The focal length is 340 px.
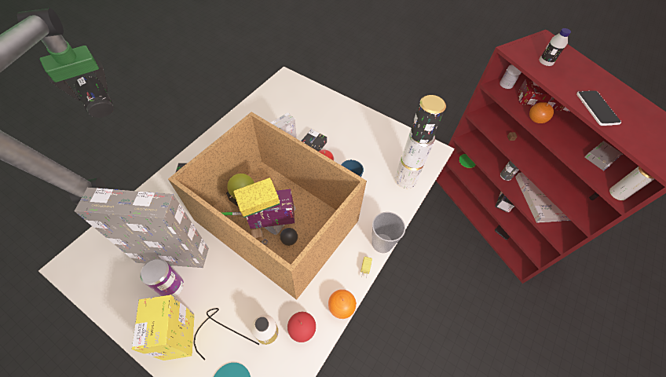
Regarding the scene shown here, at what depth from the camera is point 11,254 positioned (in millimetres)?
1663

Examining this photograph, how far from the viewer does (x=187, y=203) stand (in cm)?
92.8

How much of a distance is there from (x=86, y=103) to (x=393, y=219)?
3.138 feet

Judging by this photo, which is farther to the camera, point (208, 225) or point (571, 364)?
point (571, 364)

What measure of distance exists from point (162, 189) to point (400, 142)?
82.4 cm

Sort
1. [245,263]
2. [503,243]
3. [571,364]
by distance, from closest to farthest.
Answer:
[245,263] < [571,364] < [503,243]

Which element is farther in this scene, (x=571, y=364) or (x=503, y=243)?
(x=503, y=243)

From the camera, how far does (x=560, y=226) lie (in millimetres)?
1463

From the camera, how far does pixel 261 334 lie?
0.788 metres

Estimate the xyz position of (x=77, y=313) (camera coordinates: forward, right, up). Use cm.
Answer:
(152.6, -113.4, -55.6)

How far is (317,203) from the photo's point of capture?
108.8cm

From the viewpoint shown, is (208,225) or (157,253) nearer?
(157,253)

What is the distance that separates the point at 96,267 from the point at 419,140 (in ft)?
3.151

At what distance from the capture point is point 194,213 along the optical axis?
96.0 centimetres

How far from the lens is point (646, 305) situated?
1.645 meters

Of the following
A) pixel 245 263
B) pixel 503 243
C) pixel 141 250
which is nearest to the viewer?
pixel 141 250

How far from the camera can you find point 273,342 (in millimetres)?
855

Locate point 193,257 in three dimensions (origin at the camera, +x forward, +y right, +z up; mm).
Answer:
(896, -363, -179)

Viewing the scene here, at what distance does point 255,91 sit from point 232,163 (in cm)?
45.1

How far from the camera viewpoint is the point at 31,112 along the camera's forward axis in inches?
85.34

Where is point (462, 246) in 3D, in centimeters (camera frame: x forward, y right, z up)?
(177.7, 67.2, -29.8)

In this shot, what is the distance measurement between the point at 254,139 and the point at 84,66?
18.89 inches

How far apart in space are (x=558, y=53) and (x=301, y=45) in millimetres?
1888
